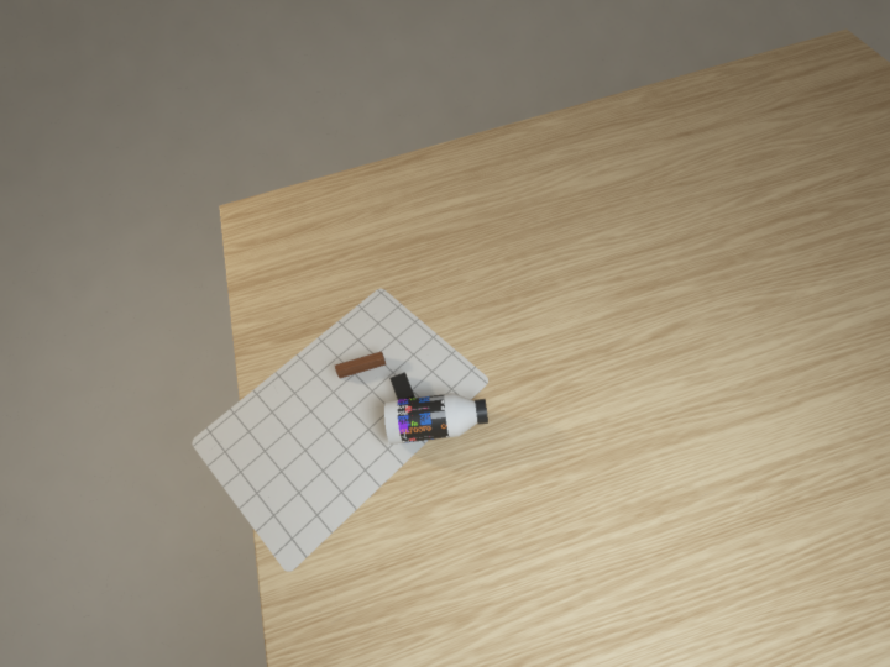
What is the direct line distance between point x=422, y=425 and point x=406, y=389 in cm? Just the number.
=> 7.2
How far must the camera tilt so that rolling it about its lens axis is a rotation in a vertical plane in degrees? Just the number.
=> 59
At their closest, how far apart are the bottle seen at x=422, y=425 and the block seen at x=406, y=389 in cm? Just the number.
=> 0.6
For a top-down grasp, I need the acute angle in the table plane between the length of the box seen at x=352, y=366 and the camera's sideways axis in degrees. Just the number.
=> 16
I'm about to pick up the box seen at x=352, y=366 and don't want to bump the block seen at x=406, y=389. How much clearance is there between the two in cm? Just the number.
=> 2.8
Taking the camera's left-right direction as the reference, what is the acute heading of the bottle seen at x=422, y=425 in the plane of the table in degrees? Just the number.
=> 5
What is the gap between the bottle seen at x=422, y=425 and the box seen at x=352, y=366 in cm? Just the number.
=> 6.7
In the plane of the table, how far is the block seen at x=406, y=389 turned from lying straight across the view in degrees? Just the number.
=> 69
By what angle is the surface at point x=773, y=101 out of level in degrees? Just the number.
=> 0
